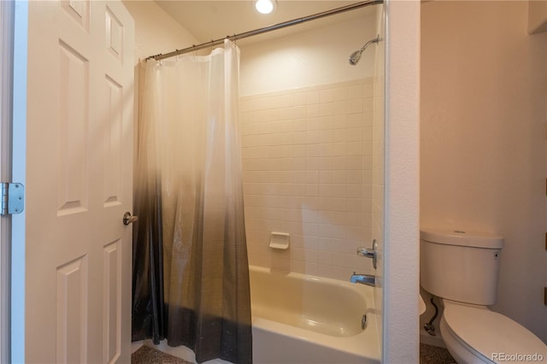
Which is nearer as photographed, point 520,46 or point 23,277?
point 23,277

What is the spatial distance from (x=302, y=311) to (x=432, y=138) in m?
1.56

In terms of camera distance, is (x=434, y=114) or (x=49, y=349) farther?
(x=434, y=114)

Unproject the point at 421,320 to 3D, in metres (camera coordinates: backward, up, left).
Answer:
(-1.51, -0.98, -1.05)

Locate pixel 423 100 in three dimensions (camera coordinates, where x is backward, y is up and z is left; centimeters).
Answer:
(-148, 57, -104)

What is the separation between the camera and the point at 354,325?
1.44m

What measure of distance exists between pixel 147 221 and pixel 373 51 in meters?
1.92

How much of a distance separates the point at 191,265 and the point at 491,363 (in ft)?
4.66

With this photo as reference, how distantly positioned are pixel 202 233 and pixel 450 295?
1550 mm

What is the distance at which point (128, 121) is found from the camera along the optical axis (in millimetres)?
1095

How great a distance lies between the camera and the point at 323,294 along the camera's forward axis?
1.60 meters

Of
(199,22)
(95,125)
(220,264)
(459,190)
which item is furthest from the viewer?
(199,22)

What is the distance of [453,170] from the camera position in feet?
4.70

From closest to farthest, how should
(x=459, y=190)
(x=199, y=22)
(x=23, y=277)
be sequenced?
(x=23, y=277) < (x=459, y=190) < (x=199, y=22)

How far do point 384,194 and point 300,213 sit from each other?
3.29 ft

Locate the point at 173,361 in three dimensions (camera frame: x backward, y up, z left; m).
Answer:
(-1.25, -1.05, 0.58)

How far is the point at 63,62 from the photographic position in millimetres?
725

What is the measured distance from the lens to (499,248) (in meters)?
1.24

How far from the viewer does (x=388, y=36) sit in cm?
71

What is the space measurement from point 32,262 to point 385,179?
112 centimetres

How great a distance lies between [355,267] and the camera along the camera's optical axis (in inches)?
62.2

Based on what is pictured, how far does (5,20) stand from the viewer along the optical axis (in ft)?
2.01

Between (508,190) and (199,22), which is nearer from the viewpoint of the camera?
(508,190)
